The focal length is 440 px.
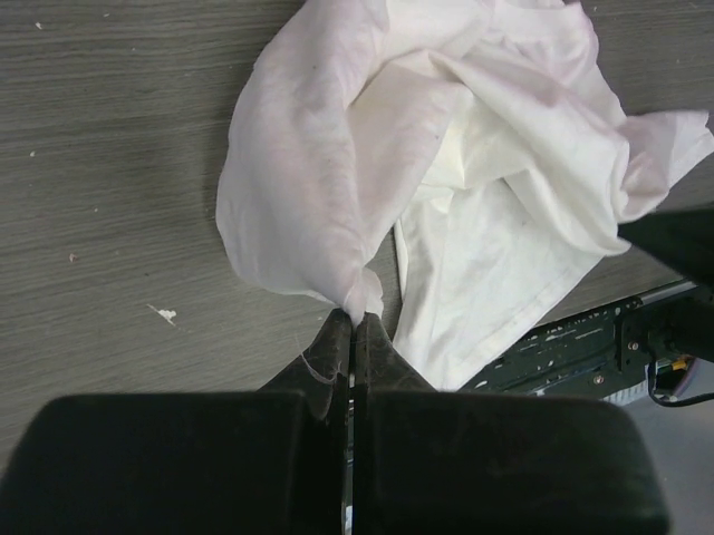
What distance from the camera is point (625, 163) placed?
1.018 ft

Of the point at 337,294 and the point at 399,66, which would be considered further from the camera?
the point at 399,66

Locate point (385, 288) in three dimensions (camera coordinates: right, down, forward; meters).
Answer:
(0.024, 0.016, 0.366)

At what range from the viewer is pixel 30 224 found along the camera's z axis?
0.875ft

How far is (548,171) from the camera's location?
0.321m

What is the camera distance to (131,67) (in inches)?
10.61

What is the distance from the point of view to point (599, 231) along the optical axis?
341mm

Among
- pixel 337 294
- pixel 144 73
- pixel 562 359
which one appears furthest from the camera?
pixel 562 359

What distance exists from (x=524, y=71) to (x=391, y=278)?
187mm

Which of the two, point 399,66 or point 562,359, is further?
point 562,359

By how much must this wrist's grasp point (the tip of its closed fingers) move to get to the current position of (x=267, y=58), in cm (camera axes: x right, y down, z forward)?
(-4.8, -13.6, 9.6)

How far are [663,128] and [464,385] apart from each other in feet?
0.917

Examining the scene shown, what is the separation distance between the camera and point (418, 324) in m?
0.363

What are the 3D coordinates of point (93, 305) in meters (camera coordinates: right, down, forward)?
(-0.175, 0.024, 0.288)

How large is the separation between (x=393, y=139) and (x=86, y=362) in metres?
0.253

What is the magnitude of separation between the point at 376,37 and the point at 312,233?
177 mm

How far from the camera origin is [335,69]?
232mm

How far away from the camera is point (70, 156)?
26.7 centimetres

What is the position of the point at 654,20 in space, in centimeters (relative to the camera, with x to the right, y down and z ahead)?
(28.7, -24.0, 41.8)

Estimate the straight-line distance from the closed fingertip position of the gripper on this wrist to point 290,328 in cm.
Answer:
20.2

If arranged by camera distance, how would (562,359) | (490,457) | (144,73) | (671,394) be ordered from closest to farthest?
(490,457) → (144,73) → (562,359) → (671,394)

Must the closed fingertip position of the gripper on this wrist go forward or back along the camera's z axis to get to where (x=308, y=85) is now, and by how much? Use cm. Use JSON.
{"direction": "forward", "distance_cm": 7.6}

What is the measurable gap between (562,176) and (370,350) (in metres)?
0.271

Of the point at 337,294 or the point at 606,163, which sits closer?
the point at 337,294

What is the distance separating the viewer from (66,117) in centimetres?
26.3

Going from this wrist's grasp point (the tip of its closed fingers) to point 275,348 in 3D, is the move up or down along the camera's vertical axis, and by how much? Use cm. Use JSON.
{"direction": "down", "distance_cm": 4.5}
